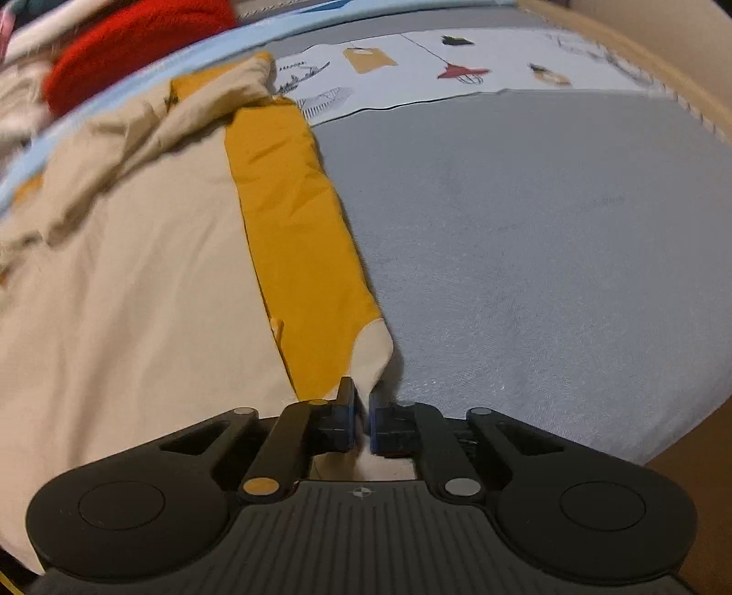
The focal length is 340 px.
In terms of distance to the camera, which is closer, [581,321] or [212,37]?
[581,321]

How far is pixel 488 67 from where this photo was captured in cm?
35.0

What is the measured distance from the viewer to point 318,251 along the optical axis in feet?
0.641

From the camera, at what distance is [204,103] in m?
0.301

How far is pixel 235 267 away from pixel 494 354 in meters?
0.164

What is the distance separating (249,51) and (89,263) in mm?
585

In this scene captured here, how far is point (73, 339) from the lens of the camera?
197mm

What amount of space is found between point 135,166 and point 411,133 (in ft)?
1.046

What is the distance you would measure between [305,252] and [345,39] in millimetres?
537

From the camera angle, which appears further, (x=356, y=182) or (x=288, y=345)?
(x=356, y=182)

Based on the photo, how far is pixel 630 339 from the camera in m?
0.154

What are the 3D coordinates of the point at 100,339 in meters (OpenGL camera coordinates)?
(-0.193, -0.024, -0.194)

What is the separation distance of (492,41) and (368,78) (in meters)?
0.270

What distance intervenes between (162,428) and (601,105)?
0.527 meters

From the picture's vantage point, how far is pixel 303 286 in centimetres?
18.7

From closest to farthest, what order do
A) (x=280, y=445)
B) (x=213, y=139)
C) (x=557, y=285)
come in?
(x=280, y=445) → (x=557, y=285) → (x=213, y=139)

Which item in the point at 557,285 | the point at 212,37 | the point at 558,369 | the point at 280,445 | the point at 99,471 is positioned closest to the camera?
the point at 99,471

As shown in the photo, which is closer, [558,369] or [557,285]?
[558,369]

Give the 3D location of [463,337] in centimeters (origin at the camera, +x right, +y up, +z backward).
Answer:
(5.1, -1.6, -17.2)

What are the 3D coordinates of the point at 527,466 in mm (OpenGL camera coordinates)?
(33, -33, -59)

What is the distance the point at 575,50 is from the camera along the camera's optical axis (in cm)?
40.2

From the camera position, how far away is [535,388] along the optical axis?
15.2 cm

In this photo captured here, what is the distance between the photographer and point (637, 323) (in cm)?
15.8
